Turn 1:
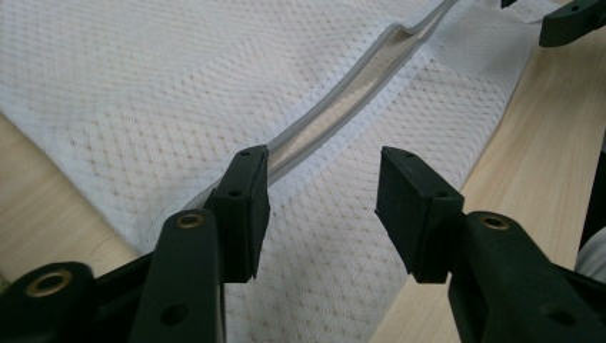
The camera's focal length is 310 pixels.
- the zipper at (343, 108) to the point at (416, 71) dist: 2.2 in
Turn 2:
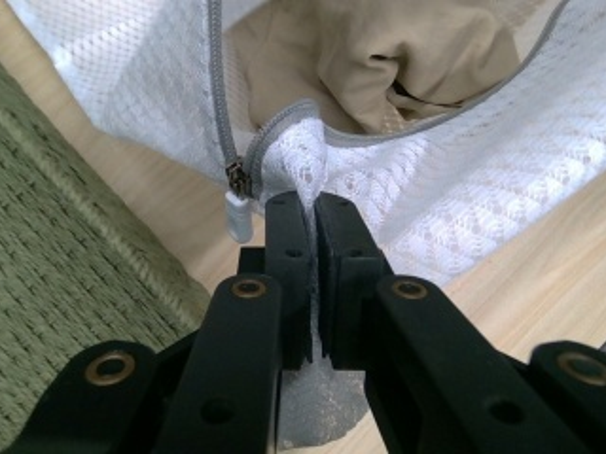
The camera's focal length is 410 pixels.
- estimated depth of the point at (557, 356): 2.5 in
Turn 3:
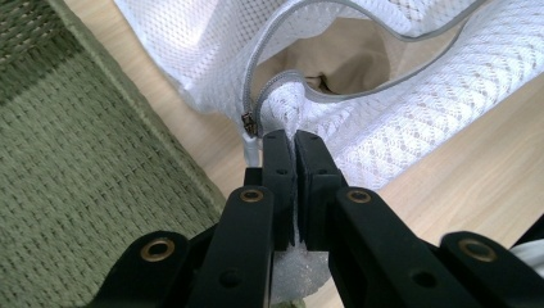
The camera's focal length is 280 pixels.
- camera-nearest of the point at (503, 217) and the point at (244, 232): the point at (244, 232)
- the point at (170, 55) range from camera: 13.0 in
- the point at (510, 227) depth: 12.9 in
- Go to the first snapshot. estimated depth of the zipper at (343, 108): 7.5 in
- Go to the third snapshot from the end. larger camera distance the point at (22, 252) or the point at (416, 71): the point at (416, 71)
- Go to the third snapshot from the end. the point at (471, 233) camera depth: 2.8 in
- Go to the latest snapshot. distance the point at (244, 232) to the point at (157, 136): 6.2 in
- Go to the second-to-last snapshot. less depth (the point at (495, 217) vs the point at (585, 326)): the point at (495, 217)
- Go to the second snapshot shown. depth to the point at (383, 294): 3.0 in
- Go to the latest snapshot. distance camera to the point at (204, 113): 12.7 in
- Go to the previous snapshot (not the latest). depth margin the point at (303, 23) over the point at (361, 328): 7.1 in
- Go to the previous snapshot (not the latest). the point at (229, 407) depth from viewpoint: 2.0 in
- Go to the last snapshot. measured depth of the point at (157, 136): 7.8 in
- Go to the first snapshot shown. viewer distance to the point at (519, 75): 9.2 in
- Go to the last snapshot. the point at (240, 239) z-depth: 2.4 in
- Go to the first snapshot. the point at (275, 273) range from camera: 5.2 in
